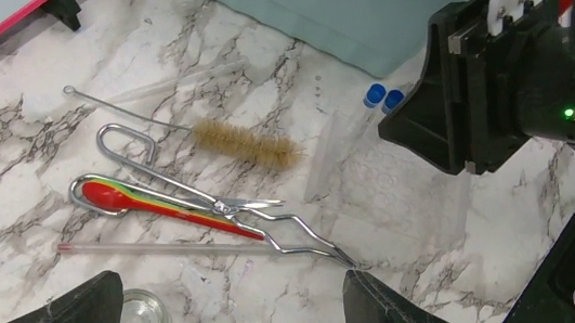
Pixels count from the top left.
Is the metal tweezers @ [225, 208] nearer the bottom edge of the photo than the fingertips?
No
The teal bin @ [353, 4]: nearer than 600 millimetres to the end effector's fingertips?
Yes
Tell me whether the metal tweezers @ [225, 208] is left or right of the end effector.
Left
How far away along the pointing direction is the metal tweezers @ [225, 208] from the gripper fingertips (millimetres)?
169 millimetres
